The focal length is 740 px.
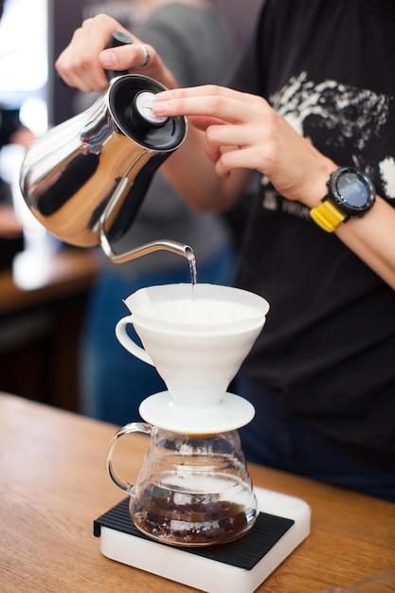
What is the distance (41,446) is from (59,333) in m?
1.78

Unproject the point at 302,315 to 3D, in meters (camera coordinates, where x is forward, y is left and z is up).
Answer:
(1.07, -0.15, -0.03)

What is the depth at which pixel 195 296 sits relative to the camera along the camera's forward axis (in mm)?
831

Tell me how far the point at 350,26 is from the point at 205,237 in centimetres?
119

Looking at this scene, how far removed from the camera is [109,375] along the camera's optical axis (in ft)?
6.62

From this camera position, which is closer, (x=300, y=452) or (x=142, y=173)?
(x=142, y=173)

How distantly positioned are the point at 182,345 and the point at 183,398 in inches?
3.2

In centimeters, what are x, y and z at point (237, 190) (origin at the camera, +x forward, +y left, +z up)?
(133, -7, 19)

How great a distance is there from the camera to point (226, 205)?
135 cm

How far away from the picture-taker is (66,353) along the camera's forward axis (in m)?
2.97

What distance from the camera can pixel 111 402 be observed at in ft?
6.67

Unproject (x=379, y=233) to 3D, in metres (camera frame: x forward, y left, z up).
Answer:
(0.91, -0.22, 0.08)

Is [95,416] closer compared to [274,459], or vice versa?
[274,459]

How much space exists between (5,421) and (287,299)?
1.74 ft

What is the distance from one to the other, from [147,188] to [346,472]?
19.9 inches

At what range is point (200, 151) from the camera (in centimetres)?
123

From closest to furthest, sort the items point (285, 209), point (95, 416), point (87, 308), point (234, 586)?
point (234, 586), point (285, 209), point (95, 416), point (87, 308)

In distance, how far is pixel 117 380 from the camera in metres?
2.01

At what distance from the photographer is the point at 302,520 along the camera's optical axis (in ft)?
2.94

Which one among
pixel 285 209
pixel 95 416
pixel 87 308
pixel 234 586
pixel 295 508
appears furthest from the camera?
pixel 87 308

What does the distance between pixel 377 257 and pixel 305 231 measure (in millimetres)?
176

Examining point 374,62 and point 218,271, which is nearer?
point 374,62

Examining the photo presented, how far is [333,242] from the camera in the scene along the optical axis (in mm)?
1056
